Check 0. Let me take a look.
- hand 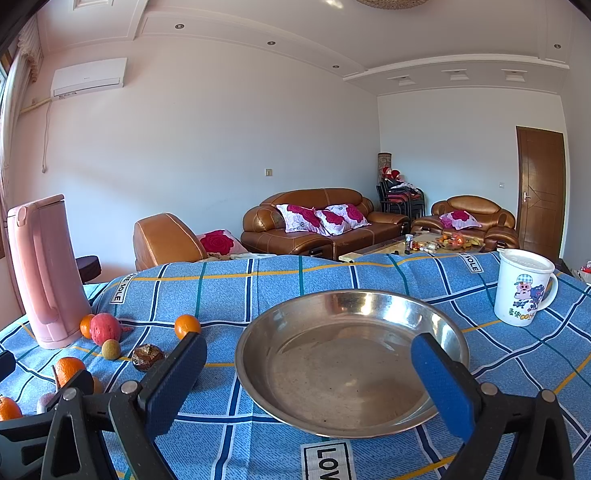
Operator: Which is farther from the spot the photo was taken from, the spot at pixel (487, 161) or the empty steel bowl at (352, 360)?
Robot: The more distant is the spot at pixel (487, 161).
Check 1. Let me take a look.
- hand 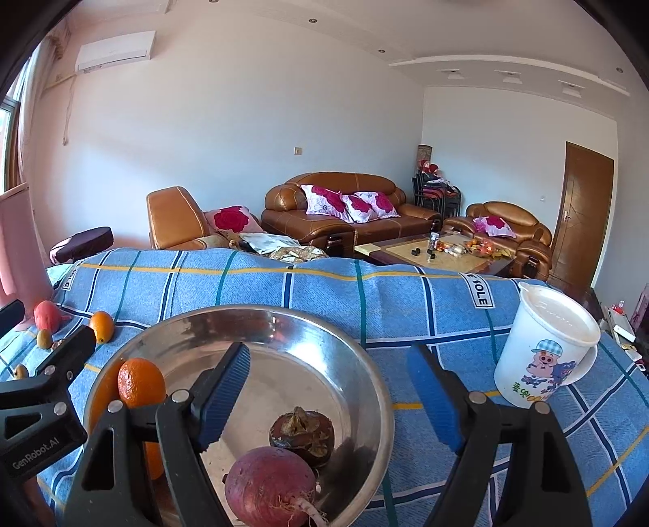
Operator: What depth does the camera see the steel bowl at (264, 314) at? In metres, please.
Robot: The depth is 0.24 m.
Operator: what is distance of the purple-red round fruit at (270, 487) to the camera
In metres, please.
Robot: 0.08 m.
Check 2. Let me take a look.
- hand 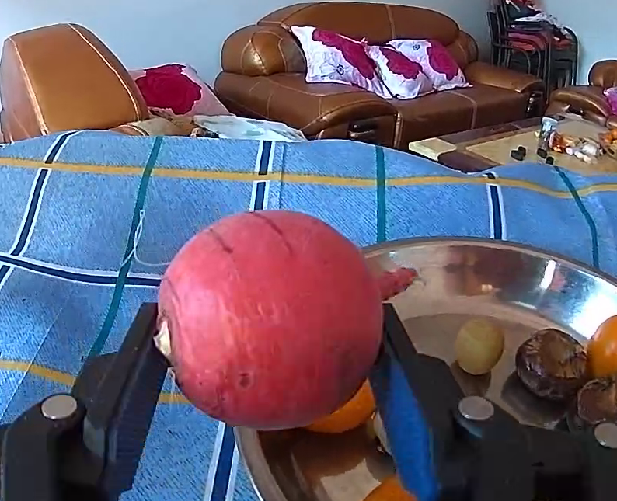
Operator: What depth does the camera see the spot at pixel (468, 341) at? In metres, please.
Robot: Estimated at 0.23 m.
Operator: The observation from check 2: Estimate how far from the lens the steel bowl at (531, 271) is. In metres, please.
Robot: Maybe 0.27 m.
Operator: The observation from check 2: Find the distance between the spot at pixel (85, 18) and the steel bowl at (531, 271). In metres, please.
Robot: Around 2.39 m, point to point.
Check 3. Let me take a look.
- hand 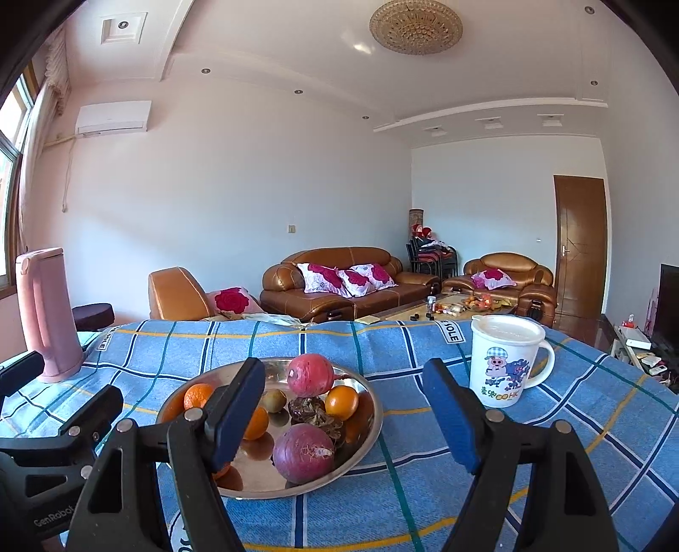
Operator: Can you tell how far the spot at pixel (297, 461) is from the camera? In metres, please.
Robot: I'd estimate 0.16 m.
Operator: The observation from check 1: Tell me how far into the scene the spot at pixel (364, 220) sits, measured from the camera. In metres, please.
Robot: It's about 2.43 m away.
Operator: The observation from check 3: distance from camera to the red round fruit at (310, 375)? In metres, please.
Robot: Its depth is about 0.26 m.
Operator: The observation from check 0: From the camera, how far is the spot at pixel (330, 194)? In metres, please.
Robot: Its depth is about 3.29 m.
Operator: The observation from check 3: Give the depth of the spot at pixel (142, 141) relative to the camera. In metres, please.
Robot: Somewhere near 1.62 m.
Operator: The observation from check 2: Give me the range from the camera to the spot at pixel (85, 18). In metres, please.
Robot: I'd estimate 1.97 m.
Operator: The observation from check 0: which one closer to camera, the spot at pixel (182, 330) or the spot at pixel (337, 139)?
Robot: The spot at pixel (182, 330).
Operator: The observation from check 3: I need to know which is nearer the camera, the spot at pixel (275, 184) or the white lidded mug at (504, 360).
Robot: That's the white lidded mug at (504, 360).
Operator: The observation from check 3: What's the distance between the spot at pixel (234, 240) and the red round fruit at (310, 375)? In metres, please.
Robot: Roughly 2.56 m in a straight line.
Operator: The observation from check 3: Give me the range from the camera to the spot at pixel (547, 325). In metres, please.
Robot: Roughly 2.28 m from the viewpoint.
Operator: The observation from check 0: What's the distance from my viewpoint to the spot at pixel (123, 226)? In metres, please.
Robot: Roughly 1.95 m.
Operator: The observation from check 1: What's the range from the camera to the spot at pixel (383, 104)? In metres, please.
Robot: It's roughly 3.03 m from the lens.
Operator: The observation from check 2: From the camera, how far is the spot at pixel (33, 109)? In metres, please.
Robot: 1.00 m or so.
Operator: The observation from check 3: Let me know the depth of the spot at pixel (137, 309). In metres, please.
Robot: Close to 1.88 m.
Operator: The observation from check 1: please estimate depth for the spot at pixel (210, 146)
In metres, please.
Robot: Maybe 1.97 m.
